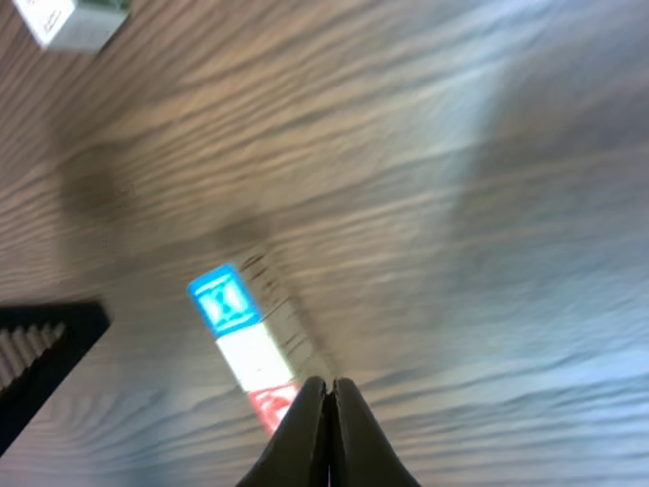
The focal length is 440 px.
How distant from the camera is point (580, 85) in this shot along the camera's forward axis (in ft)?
0.466

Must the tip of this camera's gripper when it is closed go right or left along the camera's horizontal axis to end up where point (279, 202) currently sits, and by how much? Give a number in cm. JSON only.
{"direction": "left", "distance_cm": 2.2}

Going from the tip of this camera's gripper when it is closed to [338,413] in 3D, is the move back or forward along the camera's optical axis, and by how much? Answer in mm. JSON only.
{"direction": "back", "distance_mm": 20}

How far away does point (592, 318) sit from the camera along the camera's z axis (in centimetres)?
16.4

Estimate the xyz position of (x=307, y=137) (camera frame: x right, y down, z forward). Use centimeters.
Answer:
(-0.7, -4.6, 19.0)

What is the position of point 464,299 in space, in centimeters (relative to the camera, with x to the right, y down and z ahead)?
(5.9, 2.3, 18.3)

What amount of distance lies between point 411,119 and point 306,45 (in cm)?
5.3

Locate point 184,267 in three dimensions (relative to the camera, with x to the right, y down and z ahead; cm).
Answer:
(-7.9, 1.3, 24.9)

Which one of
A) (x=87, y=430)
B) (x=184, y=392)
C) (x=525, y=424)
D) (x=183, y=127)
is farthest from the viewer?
(x=87, y=430)

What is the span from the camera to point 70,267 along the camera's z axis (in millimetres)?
297

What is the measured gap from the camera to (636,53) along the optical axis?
133mm

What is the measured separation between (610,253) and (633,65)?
6.2 centimetres

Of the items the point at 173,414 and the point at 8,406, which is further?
the point at 173,414

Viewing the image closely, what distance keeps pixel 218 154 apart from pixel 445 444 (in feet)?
0.586

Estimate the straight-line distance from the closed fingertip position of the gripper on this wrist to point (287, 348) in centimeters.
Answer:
11.1

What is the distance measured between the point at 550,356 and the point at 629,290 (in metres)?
0.039

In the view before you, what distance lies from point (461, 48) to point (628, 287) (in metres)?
0.104

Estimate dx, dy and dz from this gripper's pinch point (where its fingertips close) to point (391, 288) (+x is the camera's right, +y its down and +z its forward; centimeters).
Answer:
(3.0, -1.4, 10.2)

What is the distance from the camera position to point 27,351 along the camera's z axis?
0.178 m

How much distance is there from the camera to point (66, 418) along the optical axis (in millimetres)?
371

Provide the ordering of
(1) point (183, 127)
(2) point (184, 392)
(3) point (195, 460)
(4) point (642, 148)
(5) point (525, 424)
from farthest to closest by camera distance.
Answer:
(3) point (195, 460) > (2) point (184, 392) > (1) point (183, 127) > (5) point (525, 424) > (4) point (642, 148)

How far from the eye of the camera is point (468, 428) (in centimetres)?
20.3

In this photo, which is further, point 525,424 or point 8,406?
point 525,424

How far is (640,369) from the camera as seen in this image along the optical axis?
162 mm

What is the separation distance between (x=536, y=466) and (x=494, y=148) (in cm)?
14.3

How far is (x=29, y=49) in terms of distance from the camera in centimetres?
24.8

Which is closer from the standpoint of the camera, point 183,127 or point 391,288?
point 391,288
